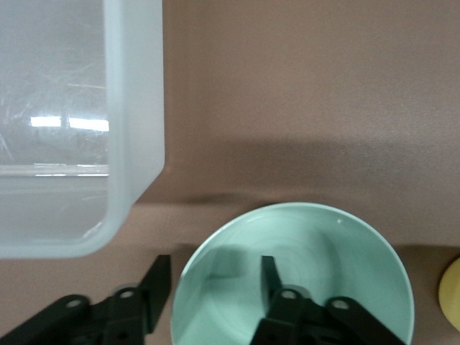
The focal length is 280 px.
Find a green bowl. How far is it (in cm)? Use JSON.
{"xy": [331, 254], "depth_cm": 17.4}
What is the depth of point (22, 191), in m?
0.150
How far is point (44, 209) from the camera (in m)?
0.115
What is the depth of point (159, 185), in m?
0.169
